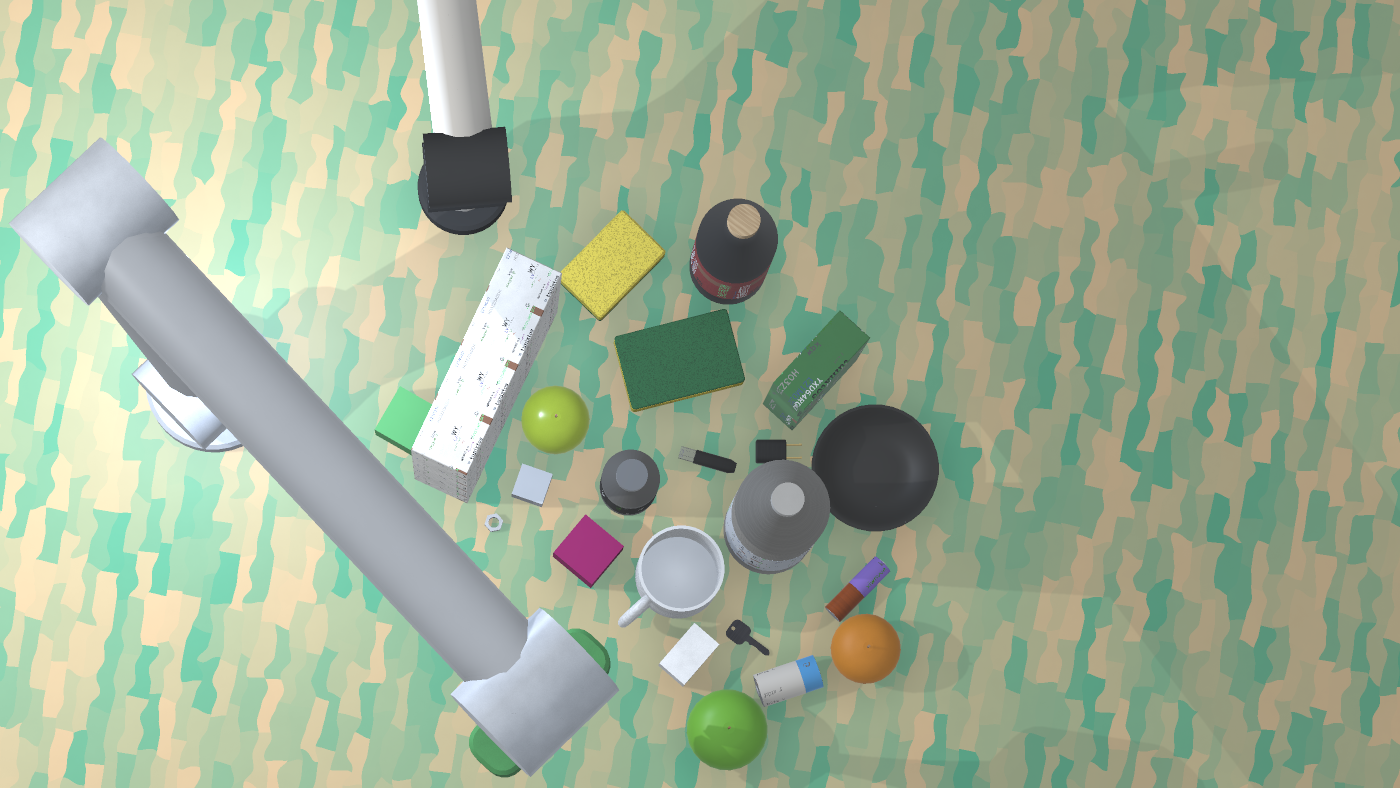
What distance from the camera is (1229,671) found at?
16.057 ft

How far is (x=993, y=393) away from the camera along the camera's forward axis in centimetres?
491.6

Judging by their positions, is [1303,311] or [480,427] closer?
[480,427]

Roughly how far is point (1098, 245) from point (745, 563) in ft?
1.552

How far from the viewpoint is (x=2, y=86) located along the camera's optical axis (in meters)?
4.908

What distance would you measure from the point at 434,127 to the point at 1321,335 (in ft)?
3.259

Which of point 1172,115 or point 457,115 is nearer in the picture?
point 457,115

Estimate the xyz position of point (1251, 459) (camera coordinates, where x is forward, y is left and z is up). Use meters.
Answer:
(4.919, -0.539, -0.064)

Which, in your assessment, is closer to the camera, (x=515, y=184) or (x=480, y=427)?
(x=480, y=427)

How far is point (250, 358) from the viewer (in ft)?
14.220

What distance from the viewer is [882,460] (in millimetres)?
4899

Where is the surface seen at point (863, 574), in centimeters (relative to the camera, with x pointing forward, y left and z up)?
(487.0, -15.8, -17.5)

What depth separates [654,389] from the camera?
15.983 ft

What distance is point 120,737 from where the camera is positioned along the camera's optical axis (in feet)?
15.878

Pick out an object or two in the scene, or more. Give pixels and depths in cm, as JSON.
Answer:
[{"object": "sponge", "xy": [611, 265], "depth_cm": 488.3}, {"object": "bottle", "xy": [776, 516], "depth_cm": 460.6}]

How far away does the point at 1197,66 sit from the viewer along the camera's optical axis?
16.281ft

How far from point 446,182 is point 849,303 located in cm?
63.5

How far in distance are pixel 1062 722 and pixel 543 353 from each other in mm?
619
